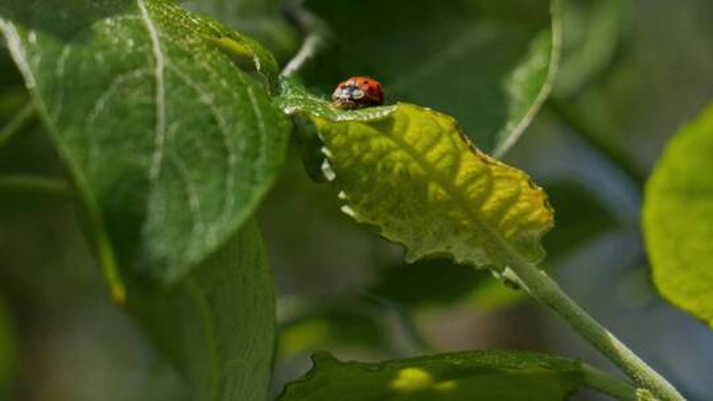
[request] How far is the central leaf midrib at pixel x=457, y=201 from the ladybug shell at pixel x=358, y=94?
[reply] 23 mm
